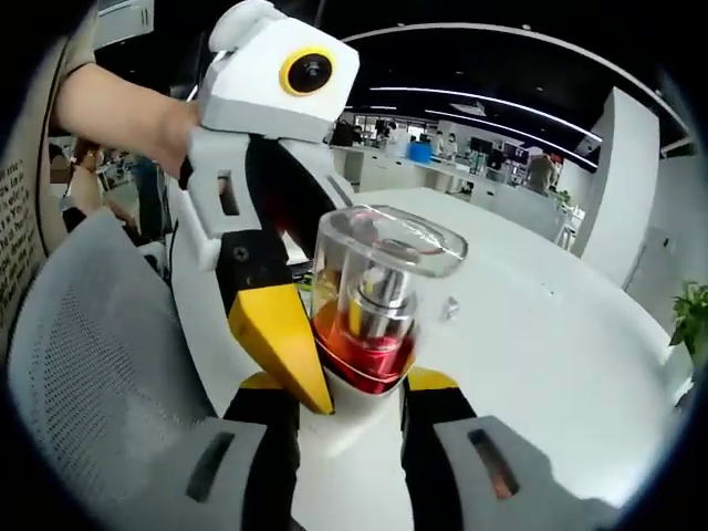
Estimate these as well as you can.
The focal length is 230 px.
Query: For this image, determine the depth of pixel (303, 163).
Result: 11.9 cm
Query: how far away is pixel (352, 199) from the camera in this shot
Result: 12.8 cm
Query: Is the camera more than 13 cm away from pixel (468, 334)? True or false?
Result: True
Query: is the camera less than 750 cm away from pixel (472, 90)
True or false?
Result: True
